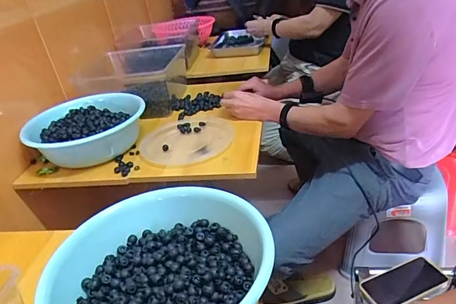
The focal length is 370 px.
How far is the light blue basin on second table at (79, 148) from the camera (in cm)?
95.9
